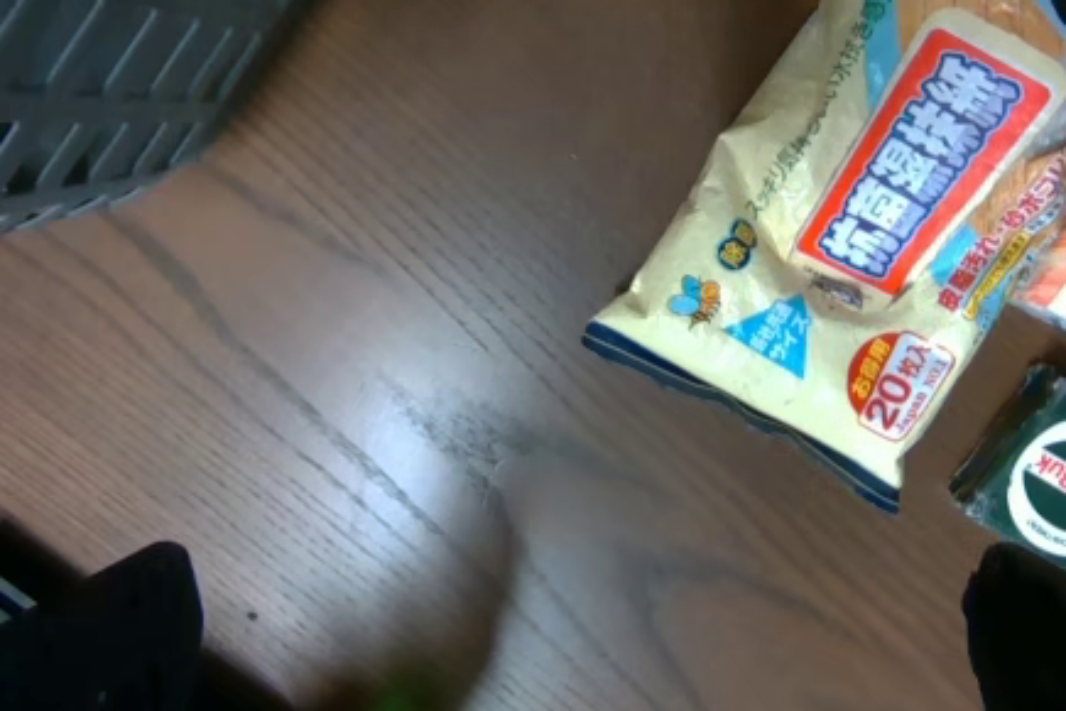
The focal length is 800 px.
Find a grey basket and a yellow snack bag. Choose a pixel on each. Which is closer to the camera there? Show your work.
Grey basket: at (37, 11), depth ≈ 16.6 cm
Yellow snack bag: at (1005, 15), depth ≈ 23.9 cm
Depths: 16.6 < 23.9
Closer to the camera: grey basket
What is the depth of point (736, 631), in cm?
33.8
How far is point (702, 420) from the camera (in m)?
0.32
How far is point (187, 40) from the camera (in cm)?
22.8
